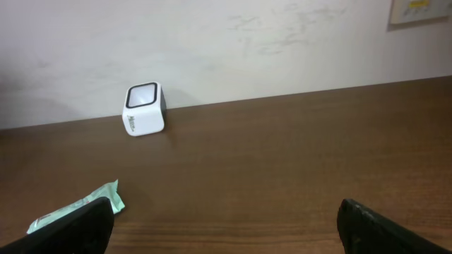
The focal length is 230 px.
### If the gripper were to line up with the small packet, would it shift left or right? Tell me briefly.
To reach the small packet, the hand has to go left.

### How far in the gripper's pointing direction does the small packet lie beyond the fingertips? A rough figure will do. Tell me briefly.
The approach-axis offset between the TCP and the small packet is 19 centimeters.

